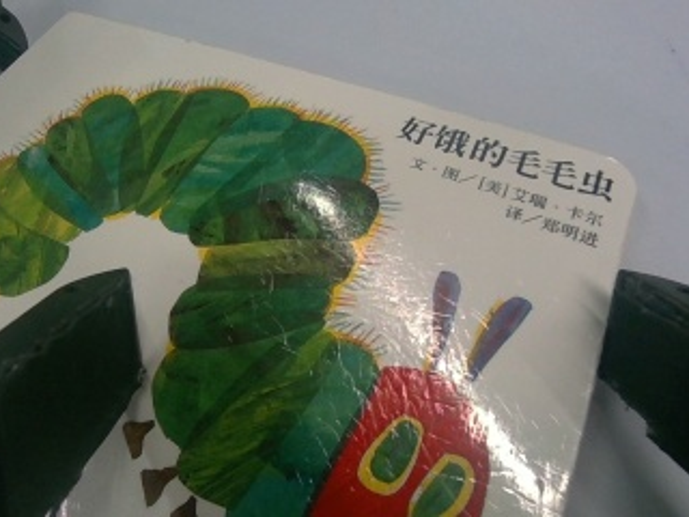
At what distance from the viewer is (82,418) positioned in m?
0.068

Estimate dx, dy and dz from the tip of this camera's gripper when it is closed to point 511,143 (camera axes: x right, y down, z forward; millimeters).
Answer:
(37, -37, 5)

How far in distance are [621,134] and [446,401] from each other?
3.70 inches

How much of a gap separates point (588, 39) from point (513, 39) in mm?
23

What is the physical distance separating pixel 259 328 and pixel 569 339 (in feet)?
0.203

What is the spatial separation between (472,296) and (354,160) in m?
0.045

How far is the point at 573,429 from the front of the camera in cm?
8.6

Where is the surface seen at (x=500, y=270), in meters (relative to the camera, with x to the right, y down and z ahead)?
(0.033, 0.003, 0.101)

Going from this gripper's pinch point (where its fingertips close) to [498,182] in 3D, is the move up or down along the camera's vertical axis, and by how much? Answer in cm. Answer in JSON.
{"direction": "up", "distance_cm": 2.7}

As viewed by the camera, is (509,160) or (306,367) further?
(509,160)

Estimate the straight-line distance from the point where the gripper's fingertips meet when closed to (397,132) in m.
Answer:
0.043

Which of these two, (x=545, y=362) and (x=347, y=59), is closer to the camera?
(x=545, y=362)

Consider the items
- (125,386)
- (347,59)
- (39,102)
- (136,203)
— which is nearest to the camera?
(125,386)

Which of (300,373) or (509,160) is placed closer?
(300,373)

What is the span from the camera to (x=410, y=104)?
0.126m

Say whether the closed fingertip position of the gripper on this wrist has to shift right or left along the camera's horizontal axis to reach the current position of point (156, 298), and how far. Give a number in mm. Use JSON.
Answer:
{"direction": "left", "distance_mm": 46}

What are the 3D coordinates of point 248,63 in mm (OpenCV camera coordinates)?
(-28, -57, 136)

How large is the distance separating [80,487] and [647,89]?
173 mm

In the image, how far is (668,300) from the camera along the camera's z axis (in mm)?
75

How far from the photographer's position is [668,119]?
133mm

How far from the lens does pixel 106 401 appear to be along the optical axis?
7.3 centimetres

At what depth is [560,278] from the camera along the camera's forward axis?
99mm

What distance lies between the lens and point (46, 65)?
14.3 cm

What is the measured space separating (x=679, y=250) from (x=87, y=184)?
0.482 feet

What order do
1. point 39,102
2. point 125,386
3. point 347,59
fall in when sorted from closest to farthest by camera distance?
1. point 125,386
2. point 39,102
3. point 347,59

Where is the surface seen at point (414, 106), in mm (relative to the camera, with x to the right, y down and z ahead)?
(18, -40, 125)

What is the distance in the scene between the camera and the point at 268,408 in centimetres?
8.9
